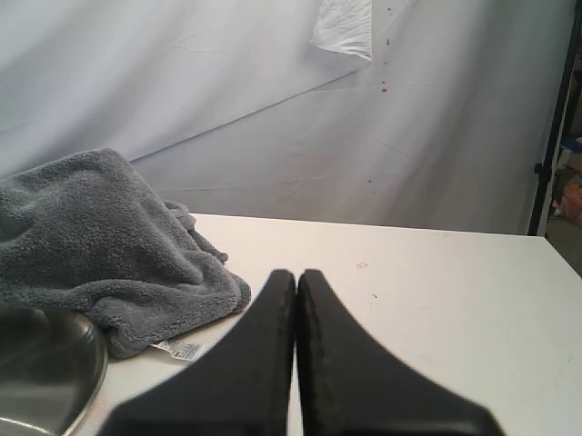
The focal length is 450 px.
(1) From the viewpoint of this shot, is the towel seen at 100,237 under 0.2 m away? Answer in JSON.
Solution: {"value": false}
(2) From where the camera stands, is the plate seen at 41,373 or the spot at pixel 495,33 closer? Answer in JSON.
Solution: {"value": "plate seen at 41,373"}
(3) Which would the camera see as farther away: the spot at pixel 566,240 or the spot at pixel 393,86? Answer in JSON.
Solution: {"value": "spot at pixel 566,240"}
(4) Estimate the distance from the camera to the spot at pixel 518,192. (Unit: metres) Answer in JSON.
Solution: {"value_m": 1.252}
